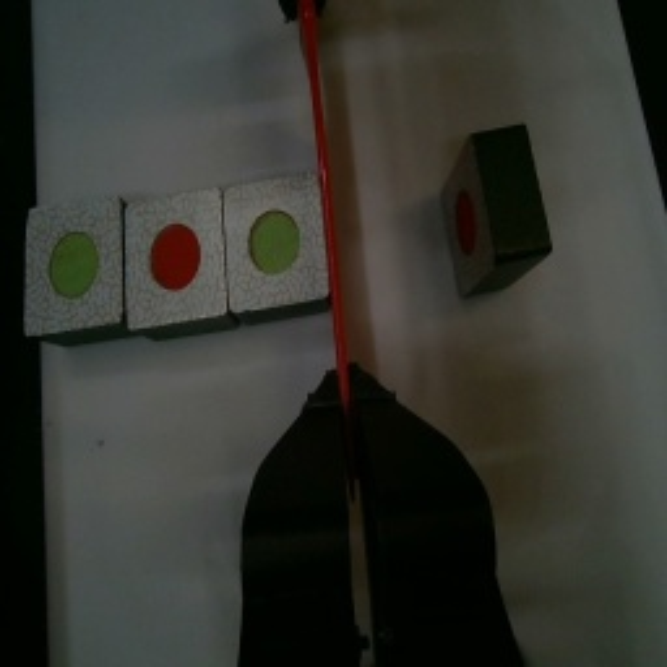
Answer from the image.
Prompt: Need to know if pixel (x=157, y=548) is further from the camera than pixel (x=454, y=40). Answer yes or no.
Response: No.

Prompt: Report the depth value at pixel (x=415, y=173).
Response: 15.6 centimeters.

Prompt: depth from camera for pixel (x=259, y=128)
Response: 15.6 centimeters.

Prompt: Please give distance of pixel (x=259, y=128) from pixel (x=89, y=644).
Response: 14.9 centimeters.

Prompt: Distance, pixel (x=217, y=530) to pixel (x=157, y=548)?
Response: 2.1 centimeters.

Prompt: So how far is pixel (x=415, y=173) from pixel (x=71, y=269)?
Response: 12.7 centimeters.

